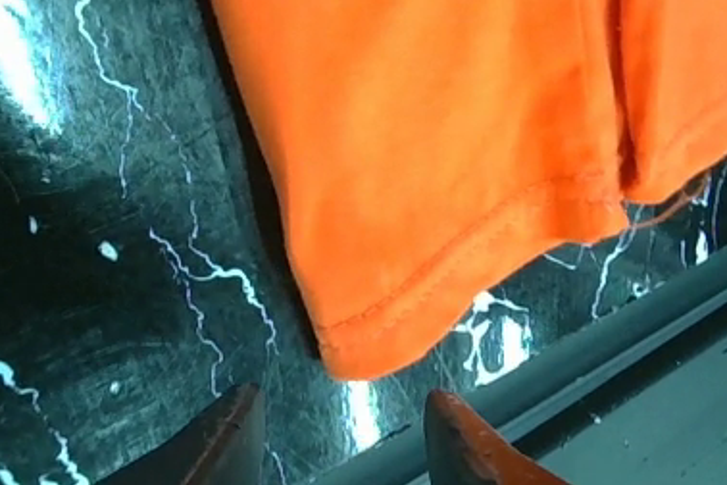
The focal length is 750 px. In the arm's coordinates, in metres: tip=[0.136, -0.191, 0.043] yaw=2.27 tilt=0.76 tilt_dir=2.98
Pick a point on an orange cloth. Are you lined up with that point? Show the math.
Orange cloth: at (497, 41)
Spot straight below the gripper: (257, 342)
Gap right in the picture ≈ 0.061 m
Gap up in the picture ≈ 0.065 m
Picture right, in the arm's axes = (cos(yaw), sin(yaw)) = (cos(2.27), sin(2.27)) = (-0.644, 0.765)
Picture up, in the arm's axes = (-sin(yaw), cos(yaw)) = (-0.765, -0.644)
Move = gap right × picture right + gap up × picture up = 0.061 × (-0.644, 0.765) + 0.065 × (-0.765, -0.644) = (-0.089, 0.005) m
New position = tip + move = (0.136, -0.191) + (-0.089, 0.005) = (0.047, -0.186) m
Distance to move = √((-0.089)² + 0.005²) = 0.089 m
Lined up (within 0.02 m)? 0.089 ≥ 0.02, so no
